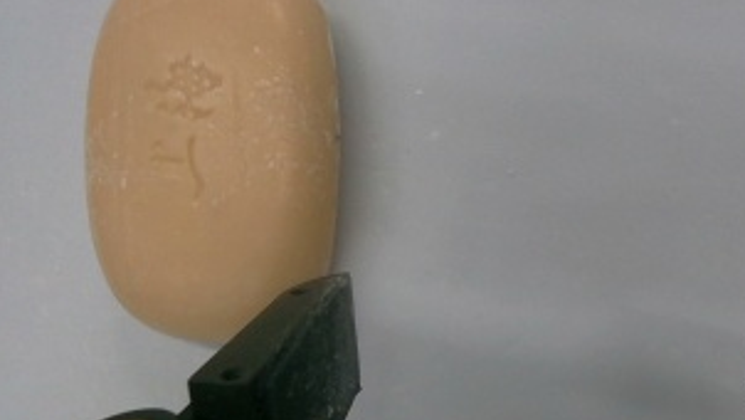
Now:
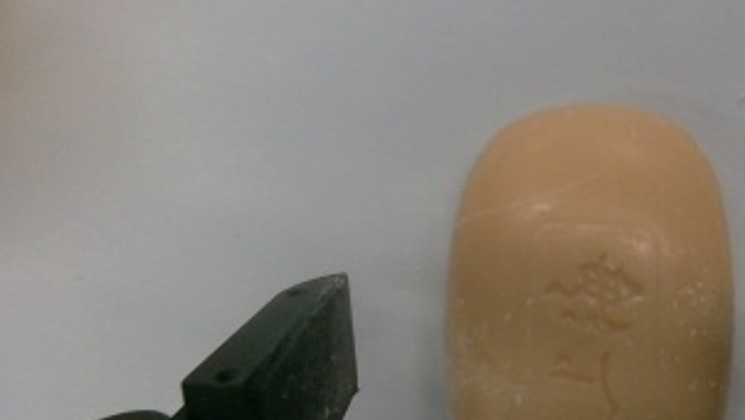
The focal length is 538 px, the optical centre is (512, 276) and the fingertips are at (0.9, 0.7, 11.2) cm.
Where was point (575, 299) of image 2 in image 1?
[166, 93]
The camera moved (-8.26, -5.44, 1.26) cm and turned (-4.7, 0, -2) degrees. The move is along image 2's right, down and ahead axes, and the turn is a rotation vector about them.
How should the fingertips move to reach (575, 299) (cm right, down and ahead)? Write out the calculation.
Same point in image 1: (166, 93)
Lens distortion: small
Corrected for the turn = (166, 93) rotated by (4.7, 0, 2) degrees = (162, 30)
Shift in x = 162 - 575 = -413 px
Pixels from centre = 162 - 512 = -350 px
Depth = (focal length · move right - pixels from centre · move ahead) / shift = (538 · (-8.26) - (-350) · 1.26) / (-413) = (-4443.88 - (-441)) / (-413) = -4002.88 / (-413) = 9.7 cm
Right of the camera = (x - centre x) · depth / focal length = (575 - 512) · 9.7 / 538 = 1.1 cm
Down from the camera = (y - centre y) · depth / focal length = (299 - 276) · 9.7 / 538 = 0.4 cm
From the fingertips = (right, down, depth) - fingertips = (1.1, 0.4, 9.7) - (0.9, 0.7, 11.2) = (0.2, -0.3, -1.5) cm
If I closed now, would that point be between the fingertips? yes
